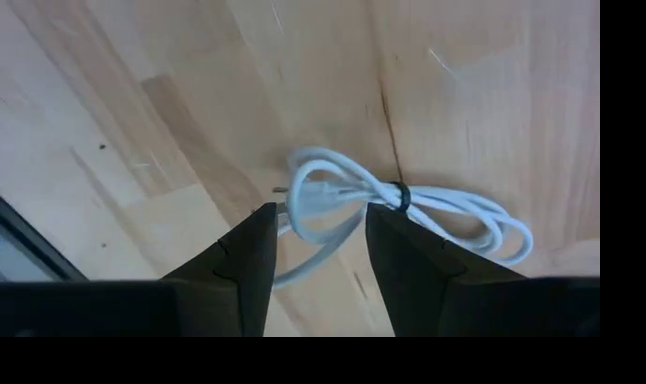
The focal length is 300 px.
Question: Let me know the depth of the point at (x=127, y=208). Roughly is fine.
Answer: 0.14 metres

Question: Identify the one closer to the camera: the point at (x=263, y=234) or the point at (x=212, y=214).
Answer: the point at (x=263, y=234)

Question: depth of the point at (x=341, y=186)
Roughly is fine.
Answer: 0.12 metres

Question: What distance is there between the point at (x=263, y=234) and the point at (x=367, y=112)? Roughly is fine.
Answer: 0.06 metres

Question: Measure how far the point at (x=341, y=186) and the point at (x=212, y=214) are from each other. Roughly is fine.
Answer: 0.06 metres

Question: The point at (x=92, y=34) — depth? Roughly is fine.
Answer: 0.10 metres

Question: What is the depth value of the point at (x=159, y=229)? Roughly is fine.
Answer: 0.15 metres

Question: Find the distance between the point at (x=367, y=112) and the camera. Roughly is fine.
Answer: 0.11 metres

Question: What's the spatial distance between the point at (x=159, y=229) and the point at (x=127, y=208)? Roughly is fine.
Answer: 0.02 metres

